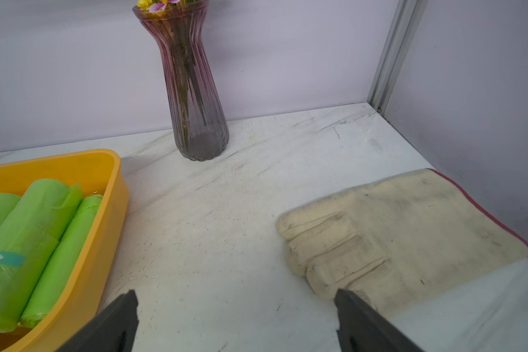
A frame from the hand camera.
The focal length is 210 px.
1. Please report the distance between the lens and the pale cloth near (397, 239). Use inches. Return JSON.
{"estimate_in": 9.9}
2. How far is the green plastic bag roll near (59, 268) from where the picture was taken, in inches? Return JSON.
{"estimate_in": 8.1}
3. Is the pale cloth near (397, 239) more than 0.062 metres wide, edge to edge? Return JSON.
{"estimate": true}
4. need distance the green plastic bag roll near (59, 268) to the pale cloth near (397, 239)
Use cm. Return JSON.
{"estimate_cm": 36.6}
